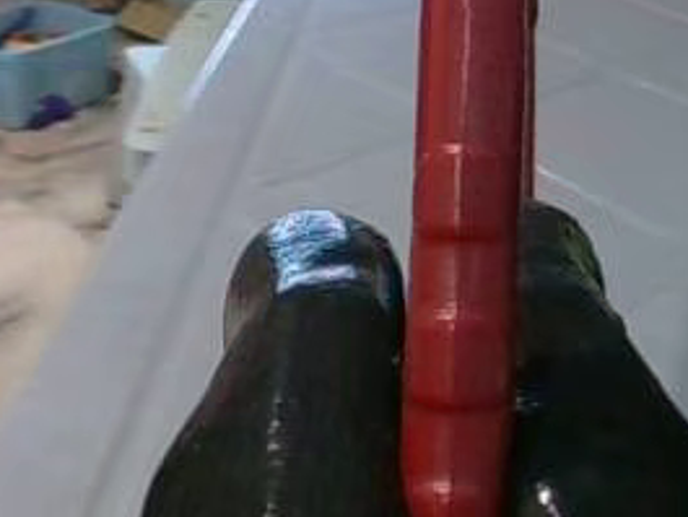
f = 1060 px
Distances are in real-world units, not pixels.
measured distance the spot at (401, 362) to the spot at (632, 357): 1.6 centimetres.
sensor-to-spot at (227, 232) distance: 26.6 centimetres.
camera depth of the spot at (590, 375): 6.7 centimetres.
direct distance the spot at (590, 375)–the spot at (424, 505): 1.4 centimetres.
